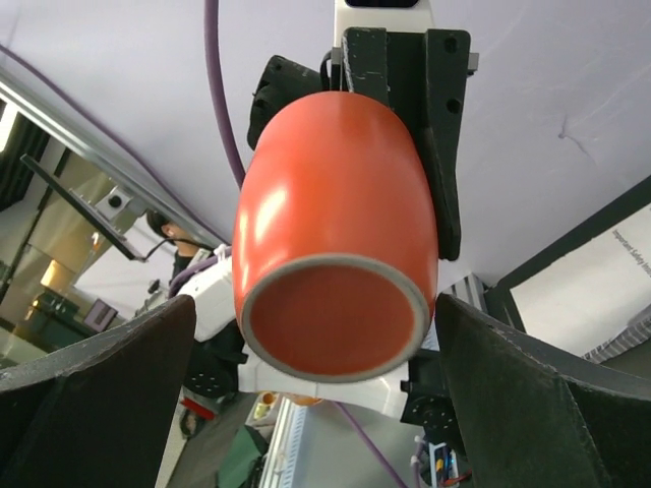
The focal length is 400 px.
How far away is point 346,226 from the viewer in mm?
107

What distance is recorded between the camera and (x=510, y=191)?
0.650 metres

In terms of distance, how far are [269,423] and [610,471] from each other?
9.160 feet

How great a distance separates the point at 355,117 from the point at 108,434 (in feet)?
0.408

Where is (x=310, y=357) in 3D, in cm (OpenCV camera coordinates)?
(-0.5, 3.5, 12.7)

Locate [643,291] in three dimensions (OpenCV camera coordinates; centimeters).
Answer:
(36.5, 5.0, 45.2)

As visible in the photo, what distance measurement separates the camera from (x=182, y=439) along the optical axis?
3.836 m

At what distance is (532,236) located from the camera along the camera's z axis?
0.686m

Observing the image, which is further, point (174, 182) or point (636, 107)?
point (174, 182)

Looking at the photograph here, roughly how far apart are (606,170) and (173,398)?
0.699 metres

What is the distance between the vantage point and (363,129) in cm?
14.3

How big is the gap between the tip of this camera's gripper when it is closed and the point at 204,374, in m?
0.347

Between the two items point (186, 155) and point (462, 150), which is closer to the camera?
point (462, 150)

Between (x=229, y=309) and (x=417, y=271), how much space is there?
332mm

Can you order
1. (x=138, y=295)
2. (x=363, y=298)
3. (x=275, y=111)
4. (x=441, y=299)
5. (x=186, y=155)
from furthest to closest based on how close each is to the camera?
(x=138, y=295)
(x=186, y=155)
(x=275, y=111)
(x=441, y=299)
(x=363, y=298)

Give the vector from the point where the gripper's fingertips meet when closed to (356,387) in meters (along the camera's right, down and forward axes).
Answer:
(0.039, 0.140, 0.303)

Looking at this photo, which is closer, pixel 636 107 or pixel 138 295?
pixel 636 107

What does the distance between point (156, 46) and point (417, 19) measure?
1.730 feet

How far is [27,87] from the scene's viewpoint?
2.171ft

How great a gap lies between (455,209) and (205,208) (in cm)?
65.9

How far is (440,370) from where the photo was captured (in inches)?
18.32

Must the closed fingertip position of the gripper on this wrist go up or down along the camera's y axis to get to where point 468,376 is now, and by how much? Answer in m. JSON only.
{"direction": "down", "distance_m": 0.018}

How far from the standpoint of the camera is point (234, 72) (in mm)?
600

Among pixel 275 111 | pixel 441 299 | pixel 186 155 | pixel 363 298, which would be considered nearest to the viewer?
pixel 363 298

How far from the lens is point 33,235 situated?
12.857 ft

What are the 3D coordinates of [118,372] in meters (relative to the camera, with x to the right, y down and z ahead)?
(-0.048, 0.029, 0.092)

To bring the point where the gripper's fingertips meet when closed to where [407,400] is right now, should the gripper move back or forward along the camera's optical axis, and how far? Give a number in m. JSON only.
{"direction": "forward", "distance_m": 0.288}
